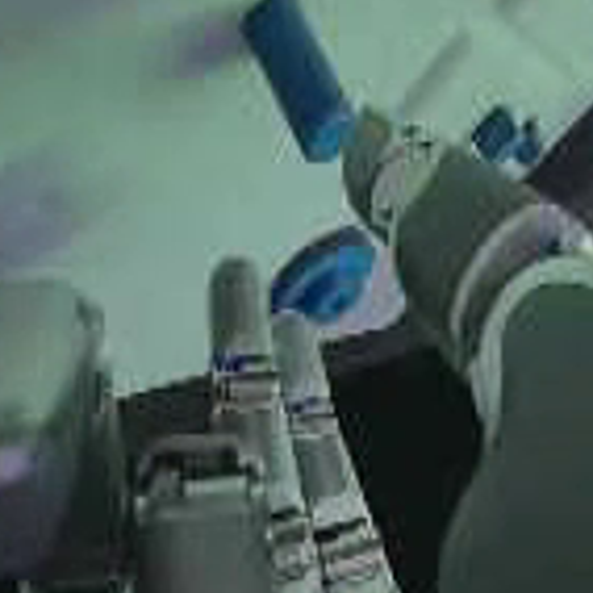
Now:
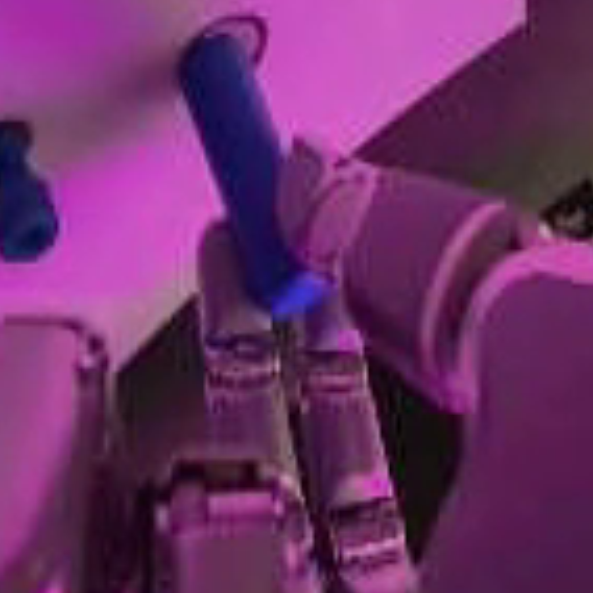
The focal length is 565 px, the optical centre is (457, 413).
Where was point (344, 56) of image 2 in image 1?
out of view
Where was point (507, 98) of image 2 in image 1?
out of view
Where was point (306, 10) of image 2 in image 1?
out of view
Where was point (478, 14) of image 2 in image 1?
out of view
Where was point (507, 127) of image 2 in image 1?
out of view
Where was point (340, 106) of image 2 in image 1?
out of view
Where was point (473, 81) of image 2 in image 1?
out of view
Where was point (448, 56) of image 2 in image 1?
out of view
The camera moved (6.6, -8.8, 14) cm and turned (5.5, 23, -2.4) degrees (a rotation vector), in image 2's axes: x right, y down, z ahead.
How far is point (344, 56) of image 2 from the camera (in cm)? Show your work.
Same point in image 1: out of view, so can't triangulate
Estimated depth ≈ 14.9 cm
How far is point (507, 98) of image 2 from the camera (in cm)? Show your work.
Same point in image 1: out of view, so can't triangulate
Estimated depth ≈ 26.7 cm
